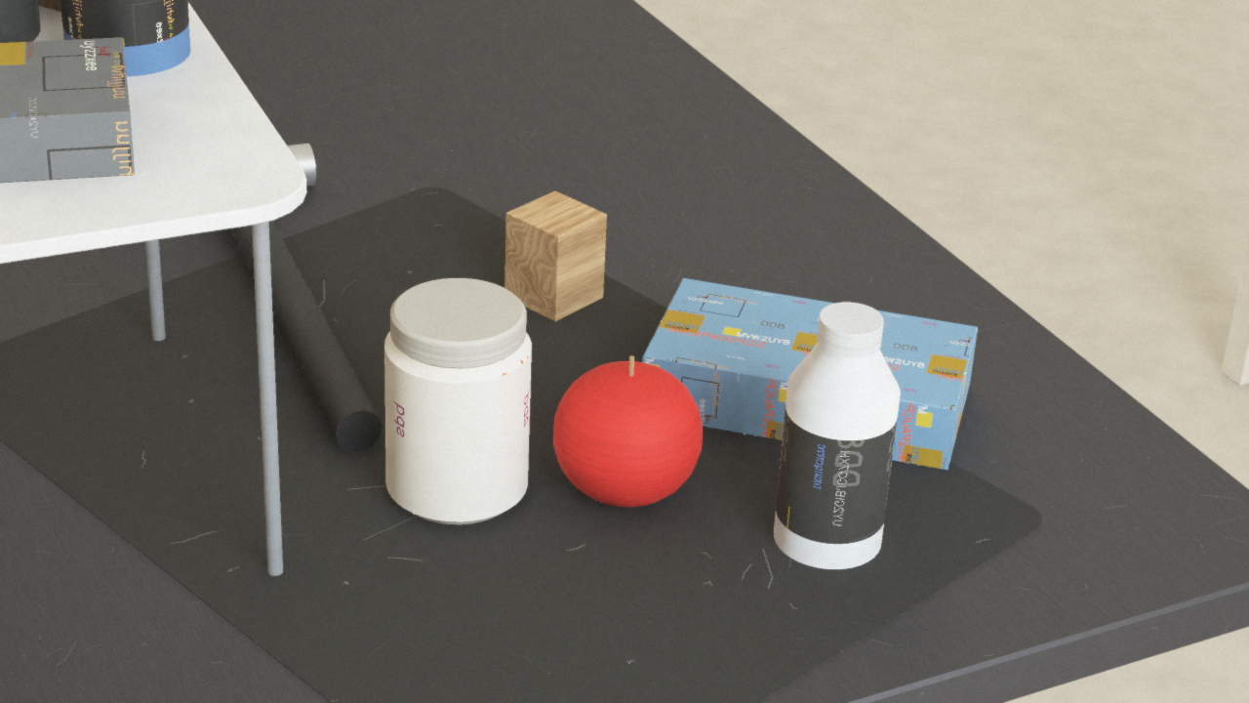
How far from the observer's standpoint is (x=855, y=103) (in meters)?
3.175

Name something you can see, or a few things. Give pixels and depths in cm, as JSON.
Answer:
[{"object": "block", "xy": [555, 255], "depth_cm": 126.6}, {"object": "bottle", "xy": [837, 443], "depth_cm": 105.6}]

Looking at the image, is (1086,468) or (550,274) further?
(550,274)

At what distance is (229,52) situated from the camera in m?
1.596

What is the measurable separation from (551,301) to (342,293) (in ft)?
0.409

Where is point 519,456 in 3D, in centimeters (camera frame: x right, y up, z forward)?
(-5.2, -5.2, 110.6)

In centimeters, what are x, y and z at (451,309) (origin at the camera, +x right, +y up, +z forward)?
(-8.3, 2.0, 108.2)

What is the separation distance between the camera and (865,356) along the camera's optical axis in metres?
1.047

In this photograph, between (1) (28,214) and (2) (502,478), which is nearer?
(1) (28,214)

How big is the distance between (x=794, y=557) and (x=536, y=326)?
0.255m

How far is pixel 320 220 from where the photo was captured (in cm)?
138.3

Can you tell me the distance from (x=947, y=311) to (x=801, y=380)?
28.1 centimetres

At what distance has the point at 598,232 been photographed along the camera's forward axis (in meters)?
1.286

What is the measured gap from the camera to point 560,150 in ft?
4.862

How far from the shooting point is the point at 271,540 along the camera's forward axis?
41.64 inches

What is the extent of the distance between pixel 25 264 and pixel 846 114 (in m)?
1.961

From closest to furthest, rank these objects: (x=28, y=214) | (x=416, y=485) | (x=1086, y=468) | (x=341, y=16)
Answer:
1. (x=28, y=214)
2. (x=416, y=485)
3. (x=1086, y=468)
4. (x=341, y=16)

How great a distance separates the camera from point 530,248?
1.278 meters
